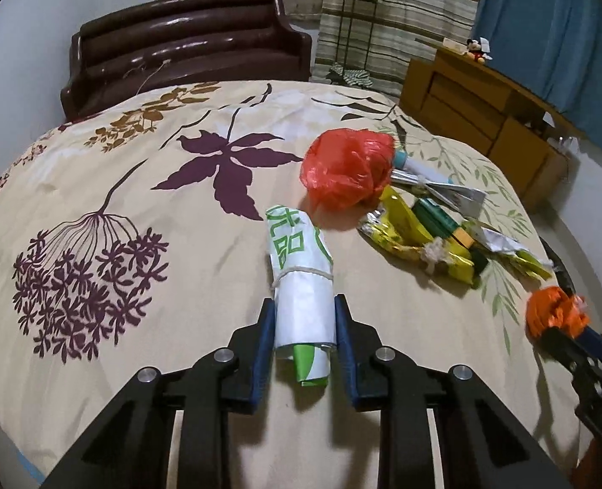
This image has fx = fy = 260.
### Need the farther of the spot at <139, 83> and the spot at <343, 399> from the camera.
the spot at <139, 83>

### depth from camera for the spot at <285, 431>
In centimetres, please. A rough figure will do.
~9 centimeters

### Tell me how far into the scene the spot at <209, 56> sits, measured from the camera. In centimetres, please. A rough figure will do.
~154 centimeters

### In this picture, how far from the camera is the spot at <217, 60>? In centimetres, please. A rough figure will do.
~147 centimeters

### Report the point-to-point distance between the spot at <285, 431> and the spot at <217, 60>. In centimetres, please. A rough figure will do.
~208 centimeters

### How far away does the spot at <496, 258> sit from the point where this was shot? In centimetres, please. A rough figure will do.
~17 centimeters

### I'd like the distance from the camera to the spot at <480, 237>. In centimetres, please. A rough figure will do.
~17 centimeters

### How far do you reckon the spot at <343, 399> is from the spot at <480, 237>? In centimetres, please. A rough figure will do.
~15 centimeters

